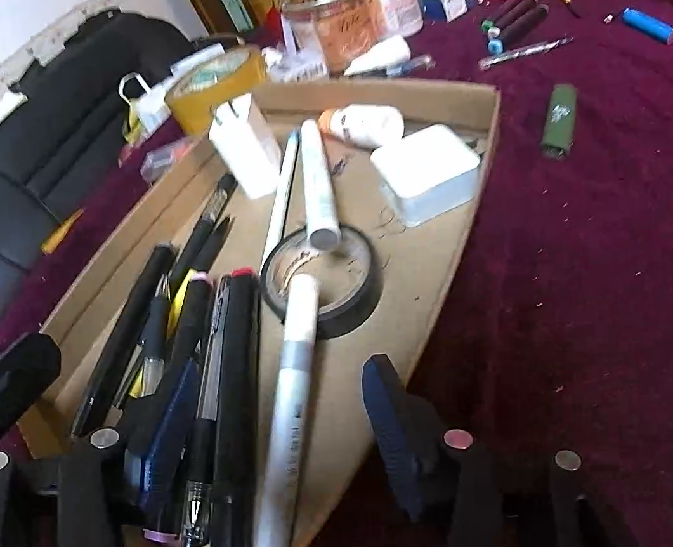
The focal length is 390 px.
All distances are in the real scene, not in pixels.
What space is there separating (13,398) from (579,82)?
1.296ft

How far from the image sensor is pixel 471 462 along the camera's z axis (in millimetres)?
75

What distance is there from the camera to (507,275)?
17.8 centimetres

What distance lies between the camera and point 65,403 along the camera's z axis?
0.660 ft

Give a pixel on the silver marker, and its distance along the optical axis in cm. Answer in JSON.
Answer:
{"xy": [293, 413], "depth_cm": 14.4}

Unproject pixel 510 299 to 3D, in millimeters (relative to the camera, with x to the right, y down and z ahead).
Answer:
(83, 13, 171)

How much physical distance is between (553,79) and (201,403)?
344mm

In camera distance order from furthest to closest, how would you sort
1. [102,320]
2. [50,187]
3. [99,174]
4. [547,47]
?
1. [99,174]
2. [50,187]
3. [547,47]
4. [102,320]

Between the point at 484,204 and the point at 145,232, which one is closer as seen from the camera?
the point at 484,204

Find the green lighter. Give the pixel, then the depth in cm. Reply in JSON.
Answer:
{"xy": [560, 120], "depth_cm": 21.5}

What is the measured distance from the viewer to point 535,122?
0.23 m

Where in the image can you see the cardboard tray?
[444, 262]

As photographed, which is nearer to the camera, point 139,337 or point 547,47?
point 139,337

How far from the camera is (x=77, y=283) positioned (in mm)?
213

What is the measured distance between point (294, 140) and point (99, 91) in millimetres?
1106

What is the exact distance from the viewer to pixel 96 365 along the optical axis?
0.20 meters

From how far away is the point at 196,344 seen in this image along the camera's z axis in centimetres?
18.8

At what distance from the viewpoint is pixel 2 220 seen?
757 millimetres

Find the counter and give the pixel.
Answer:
(632, 300)

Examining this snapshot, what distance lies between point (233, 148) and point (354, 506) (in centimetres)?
20.7

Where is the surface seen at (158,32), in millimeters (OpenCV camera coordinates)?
(-628, -902, 1133)
